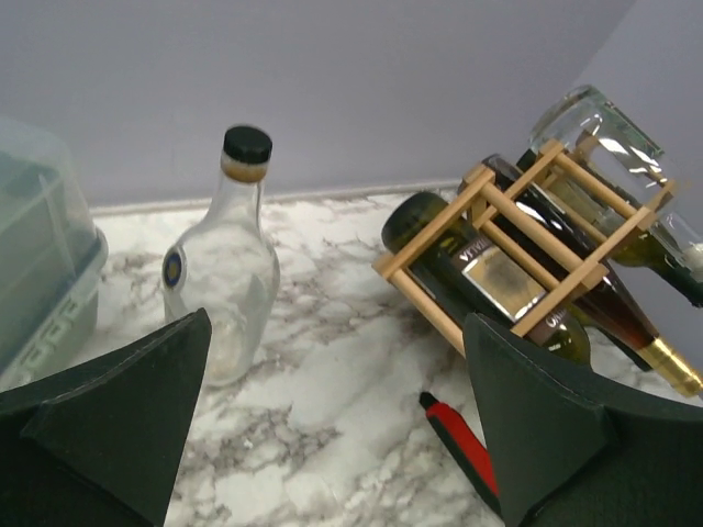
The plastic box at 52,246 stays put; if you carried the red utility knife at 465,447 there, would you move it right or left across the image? Left.
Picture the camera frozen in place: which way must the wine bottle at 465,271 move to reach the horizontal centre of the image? Left.
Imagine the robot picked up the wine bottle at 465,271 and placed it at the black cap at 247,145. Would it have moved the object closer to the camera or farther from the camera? Closer.
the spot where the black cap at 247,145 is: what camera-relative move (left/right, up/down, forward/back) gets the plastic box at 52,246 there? 14.0 centimeters to the right, 5.7 centimeters up, 3.4 centimeters back.
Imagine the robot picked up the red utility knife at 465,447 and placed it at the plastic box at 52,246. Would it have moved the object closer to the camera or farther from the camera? Closer.
